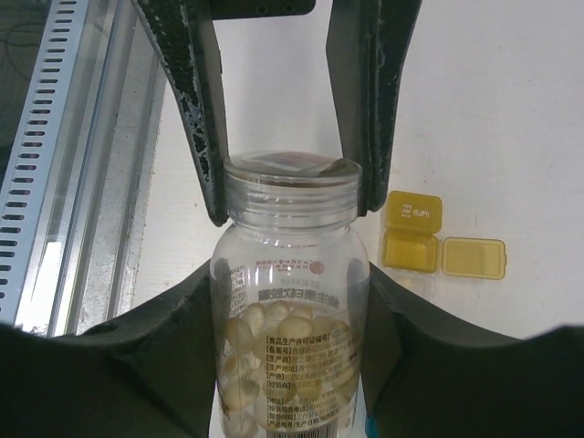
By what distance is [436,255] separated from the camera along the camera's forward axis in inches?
10.21

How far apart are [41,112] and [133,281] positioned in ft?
0.607

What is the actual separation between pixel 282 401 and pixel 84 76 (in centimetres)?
35.2

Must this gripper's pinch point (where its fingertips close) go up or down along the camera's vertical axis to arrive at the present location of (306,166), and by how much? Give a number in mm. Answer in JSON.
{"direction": "up", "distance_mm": 33}

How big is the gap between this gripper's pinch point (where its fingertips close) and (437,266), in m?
0.153

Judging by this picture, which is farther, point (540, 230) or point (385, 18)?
point (540, 230)

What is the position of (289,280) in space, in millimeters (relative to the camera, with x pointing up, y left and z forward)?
(-16, 1, 96)

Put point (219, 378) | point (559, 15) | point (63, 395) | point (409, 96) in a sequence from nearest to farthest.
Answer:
point (63, 395) < point (219, 378) < point (409, 96) < point (559, 15)

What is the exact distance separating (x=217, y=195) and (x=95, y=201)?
0.242 meters

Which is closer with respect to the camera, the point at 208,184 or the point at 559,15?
the point at 208,184

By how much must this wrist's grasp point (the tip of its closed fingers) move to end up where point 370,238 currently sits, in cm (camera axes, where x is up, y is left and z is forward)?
(0.4, -6.2, 13.1)

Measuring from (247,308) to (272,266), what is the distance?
1.5 cm

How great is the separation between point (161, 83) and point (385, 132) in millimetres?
288

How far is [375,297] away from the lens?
0.105 metres

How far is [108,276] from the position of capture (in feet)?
0.920

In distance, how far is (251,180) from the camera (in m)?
0.091

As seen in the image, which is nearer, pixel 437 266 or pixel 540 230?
pixel 437 266

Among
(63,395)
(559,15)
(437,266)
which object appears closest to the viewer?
(63,395)

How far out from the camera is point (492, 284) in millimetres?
270

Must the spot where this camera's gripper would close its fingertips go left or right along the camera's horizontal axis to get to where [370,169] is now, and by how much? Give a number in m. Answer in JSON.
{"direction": "right", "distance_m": 0.024}

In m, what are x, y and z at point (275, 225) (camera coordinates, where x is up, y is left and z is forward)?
(-0.001, 0.005, 0.093)

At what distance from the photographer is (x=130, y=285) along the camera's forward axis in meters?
0.277

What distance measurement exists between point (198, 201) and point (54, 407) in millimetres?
253

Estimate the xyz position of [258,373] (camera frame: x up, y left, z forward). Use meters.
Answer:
(-0.044, 0.010, 0.102)

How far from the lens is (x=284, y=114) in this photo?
31.0cm

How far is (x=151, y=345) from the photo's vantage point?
0.066 meters

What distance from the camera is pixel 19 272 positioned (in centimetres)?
28.2
